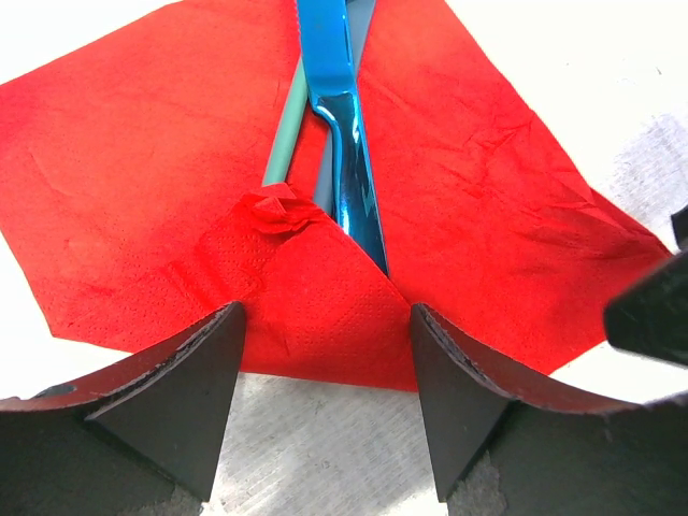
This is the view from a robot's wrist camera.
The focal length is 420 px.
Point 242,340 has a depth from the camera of 14 cm.
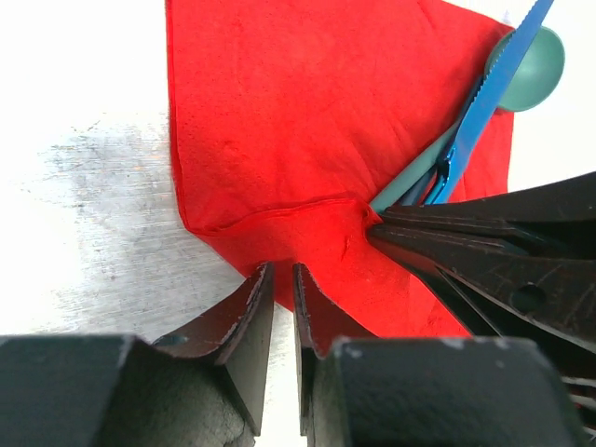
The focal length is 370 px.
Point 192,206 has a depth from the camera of 13 cm.
